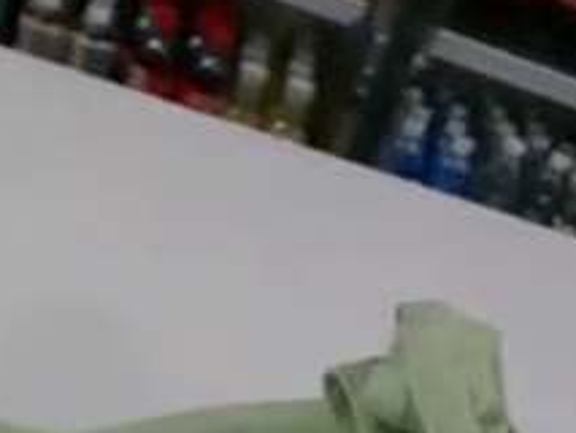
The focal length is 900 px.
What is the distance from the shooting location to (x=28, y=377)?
34.6cm

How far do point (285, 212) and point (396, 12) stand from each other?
29.11 inches

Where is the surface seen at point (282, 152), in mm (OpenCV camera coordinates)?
(-1, -40, 581)

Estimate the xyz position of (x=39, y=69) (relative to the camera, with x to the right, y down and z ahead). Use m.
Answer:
(-0.144, -0.086, 0.562)

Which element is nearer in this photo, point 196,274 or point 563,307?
point 196,274

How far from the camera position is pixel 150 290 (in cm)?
41.6

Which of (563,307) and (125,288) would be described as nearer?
(125,288)

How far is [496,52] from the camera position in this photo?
1.289 m

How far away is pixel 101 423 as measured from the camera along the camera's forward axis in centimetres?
33.8

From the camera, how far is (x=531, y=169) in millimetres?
1429

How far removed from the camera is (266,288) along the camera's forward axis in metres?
0.448

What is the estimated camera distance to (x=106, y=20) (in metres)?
1.303

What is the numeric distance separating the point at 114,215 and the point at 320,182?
5.98 inches

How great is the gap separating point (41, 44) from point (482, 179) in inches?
26.46

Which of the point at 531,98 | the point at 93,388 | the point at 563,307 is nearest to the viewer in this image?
the point at 93,388

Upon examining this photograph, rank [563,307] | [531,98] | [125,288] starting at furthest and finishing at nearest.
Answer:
[531,98] > [563,307] > [125,288]

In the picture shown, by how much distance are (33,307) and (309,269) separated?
148 mm

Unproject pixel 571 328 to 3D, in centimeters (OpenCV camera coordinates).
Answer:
(17.0, 6.7, 51.5)

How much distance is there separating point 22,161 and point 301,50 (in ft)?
3.422

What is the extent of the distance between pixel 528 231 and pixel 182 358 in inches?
12.35

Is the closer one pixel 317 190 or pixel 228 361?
pixel 228 361

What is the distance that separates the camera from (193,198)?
0.495 meters

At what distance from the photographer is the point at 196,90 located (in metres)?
1.334
